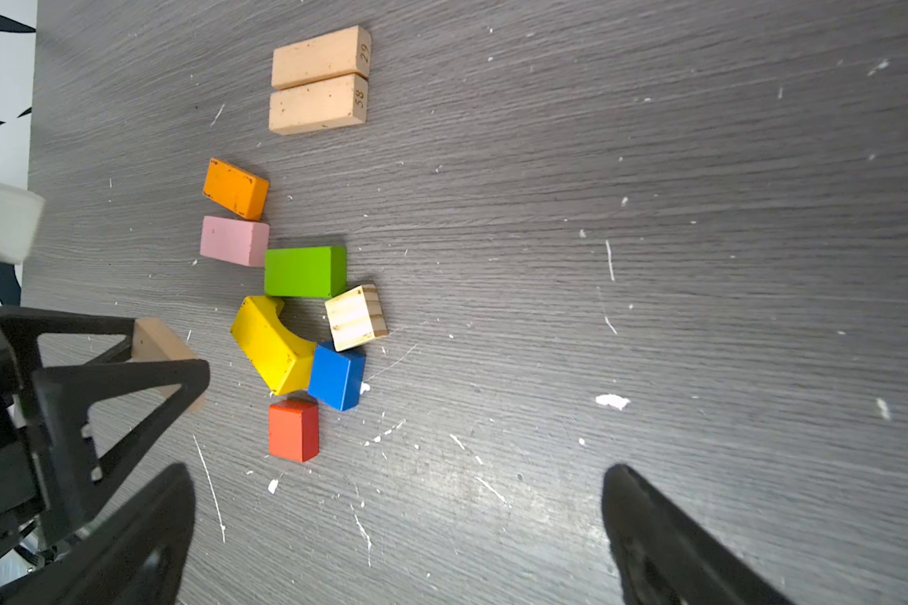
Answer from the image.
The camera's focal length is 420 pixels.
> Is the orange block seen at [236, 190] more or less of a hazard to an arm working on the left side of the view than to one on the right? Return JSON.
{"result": "more"}
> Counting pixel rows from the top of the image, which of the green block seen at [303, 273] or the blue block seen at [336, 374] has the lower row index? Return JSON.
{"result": "the green block"}
